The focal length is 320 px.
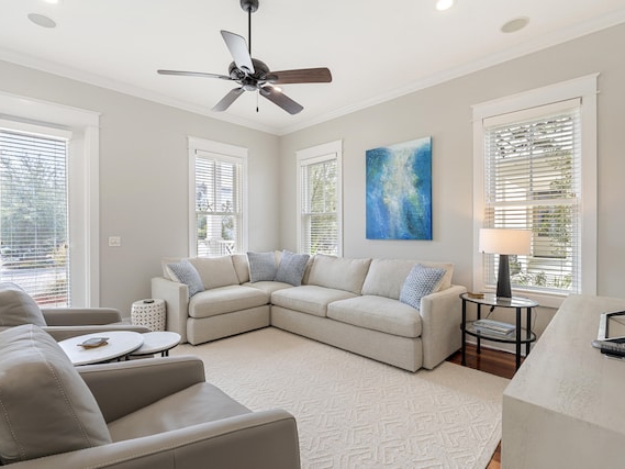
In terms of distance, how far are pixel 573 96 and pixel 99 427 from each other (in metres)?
3.82

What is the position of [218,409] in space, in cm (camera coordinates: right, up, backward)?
(-40, -73, -133)

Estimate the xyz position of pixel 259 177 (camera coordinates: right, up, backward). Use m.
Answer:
(-0.87, 0.94, -5.24)

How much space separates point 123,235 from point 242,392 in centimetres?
252

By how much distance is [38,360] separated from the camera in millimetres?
851

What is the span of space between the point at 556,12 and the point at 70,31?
159 inches

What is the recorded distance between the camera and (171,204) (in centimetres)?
423

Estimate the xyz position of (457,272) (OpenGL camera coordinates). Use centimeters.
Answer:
(157, -42, -346)

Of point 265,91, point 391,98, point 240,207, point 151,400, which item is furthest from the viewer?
point 240,207

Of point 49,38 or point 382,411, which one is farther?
point 49,38

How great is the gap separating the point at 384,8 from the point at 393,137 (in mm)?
1672

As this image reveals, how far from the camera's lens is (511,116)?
121 inches

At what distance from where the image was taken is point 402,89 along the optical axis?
3838mm

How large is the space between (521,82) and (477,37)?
24.4 inches

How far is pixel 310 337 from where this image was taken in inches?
140

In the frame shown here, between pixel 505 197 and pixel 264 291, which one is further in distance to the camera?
pixel 264 291

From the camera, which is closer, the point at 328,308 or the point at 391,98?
the point at 328,308

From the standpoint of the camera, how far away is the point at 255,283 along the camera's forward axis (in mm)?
4415

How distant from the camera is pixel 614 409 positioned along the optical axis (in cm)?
83

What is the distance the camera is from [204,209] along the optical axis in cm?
463

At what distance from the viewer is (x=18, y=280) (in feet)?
10.5

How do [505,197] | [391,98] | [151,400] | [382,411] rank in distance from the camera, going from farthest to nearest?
[391,98], [505,197], [382,411], [151,400]

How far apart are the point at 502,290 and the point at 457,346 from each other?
2.33 ft
